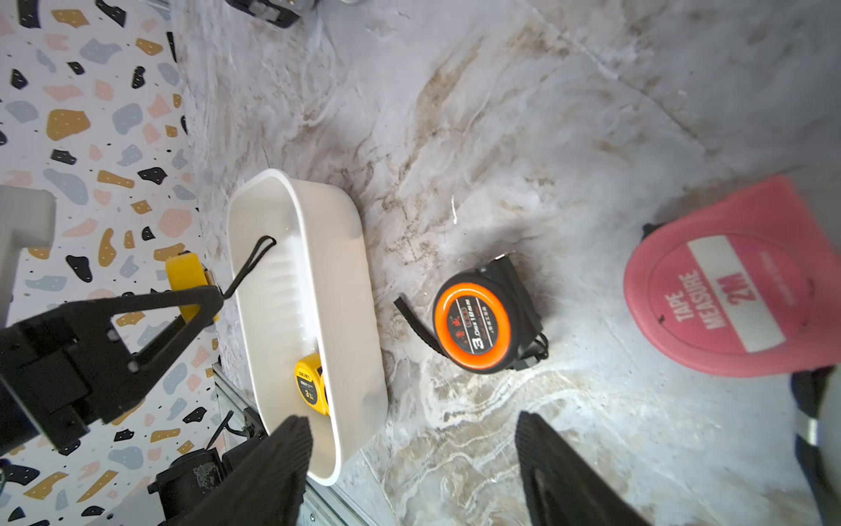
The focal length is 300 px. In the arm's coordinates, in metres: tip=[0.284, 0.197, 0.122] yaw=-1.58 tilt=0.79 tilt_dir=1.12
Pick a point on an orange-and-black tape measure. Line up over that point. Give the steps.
Orange-and-black tape measure: pixel (486, 320)
Going straight down, the gripper lands at: (514, 352)
Error right in the image ≈ -0.015 m
Error up in the image ≈ 0.012 m
Image right, in the arm's axes = (cos(yaw), sin(yaw)) = (cos(-1.58), sin(-1.58)) = (-0.009, -1.000)
Image up, in the arm's axes = (-sin(yaw), cos(yaw)) = (1.000, -0.009)
Move = error right × image right + error up × image up = -0.015 × (-0.009, -1.000) + 0.012 × (1.000, -0.009) = (0.012, 0.015) m
New position = tip + move = (0.284, 0.197) + (0.012, 0.015) = (0.296, 0.212) m
Length of the move = √(0.012² + 0.015²) = 0.019 m
Lined up to begin with (within 0.02 m)? 0.019 < 0.02, so yes
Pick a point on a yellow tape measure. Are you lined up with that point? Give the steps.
Yellow tape measure: pixel (308, 369)
Going straight down, the gripper lands at: (514, 352)
Error right in the image ≈ -0.218 m
Error up in the image ≈ -0.088 m
Image right, in the arm's axes = (cos(yaw), sin(yaw)) = (cos(-1.58), sin(-1.58)) = (-0.009, -1.000)
Image up, in the arm's axes = (-sin(yaw), cos(yaw)) = (1.000, -0.009)
Move = error right × image right + error up × image up = -0.218 × (-0.009, -1.000) + (-0.088) × (1.000, -0.009) = (-0.086, 0.219) m
New position = tip + move = (0.284, 0.197) + (-0.086, 0.219) = (0.198, 0.416) m
Length of the move = √((-0.086)² + 0.219²) = 0.235 m
Lined up (within 0.02 m)? 0.235 ≥ 0.02, so no
